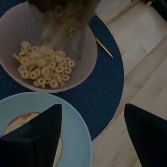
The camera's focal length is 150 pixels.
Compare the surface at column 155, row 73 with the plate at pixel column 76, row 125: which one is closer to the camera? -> Closer: the plate at pixel column 76, row 125
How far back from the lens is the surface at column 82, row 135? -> 27 centimeters from the camera.
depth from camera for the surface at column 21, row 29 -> Looks like 28 centimeters.
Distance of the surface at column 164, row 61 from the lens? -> Roughly 44 centimeters.
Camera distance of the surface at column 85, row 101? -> It's about 31 centimeters away.
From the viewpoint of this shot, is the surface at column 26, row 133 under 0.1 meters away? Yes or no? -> Yes.
